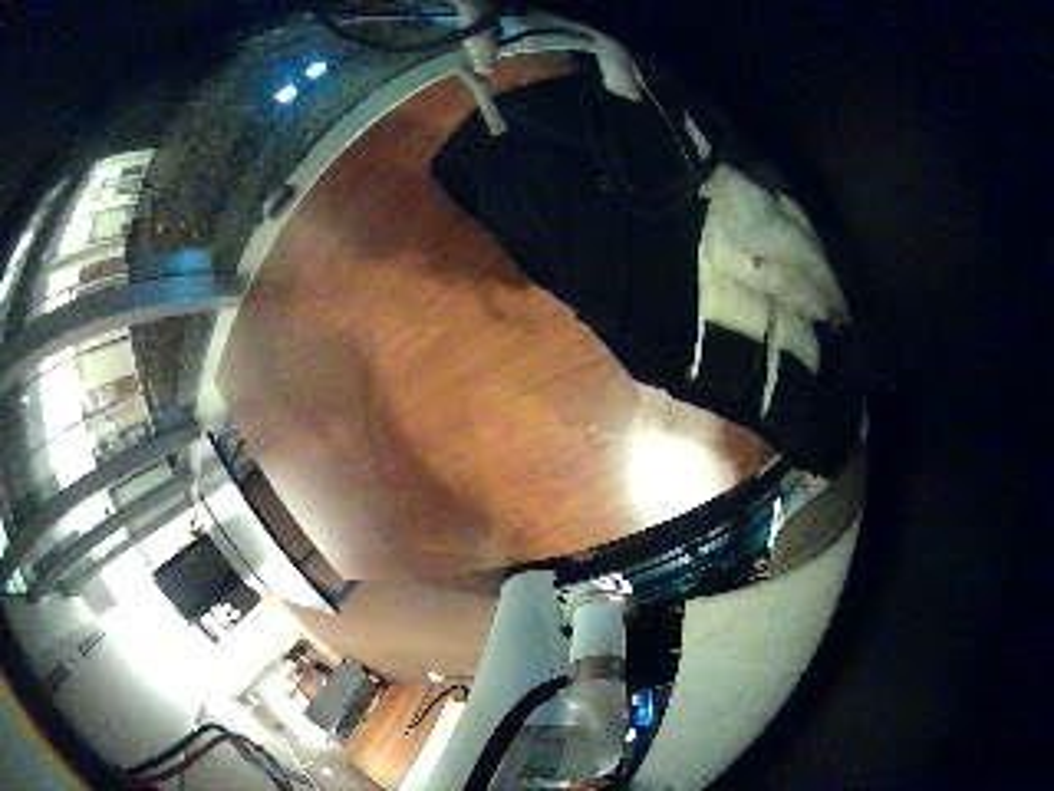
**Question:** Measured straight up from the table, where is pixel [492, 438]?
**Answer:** Approximately 0.0 centimeters

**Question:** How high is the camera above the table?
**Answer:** Approximately 24.9 centimeters

